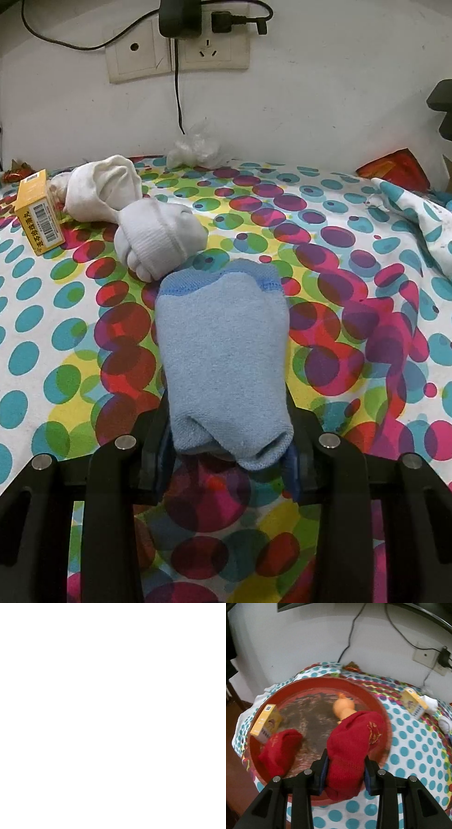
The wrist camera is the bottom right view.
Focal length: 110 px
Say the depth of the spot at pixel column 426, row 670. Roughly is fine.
about 29 cm
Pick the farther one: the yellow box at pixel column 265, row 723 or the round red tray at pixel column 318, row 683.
the round red tray
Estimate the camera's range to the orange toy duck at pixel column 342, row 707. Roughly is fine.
about 22 cm
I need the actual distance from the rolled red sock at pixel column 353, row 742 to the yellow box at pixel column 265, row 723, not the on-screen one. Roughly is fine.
about 19 cm
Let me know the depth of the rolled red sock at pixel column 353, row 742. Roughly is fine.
about 10 cm
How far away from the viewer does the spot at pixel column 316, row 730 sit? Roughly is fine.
about 23 cm
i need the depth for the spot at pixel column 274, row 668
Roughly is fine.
about 54 cm
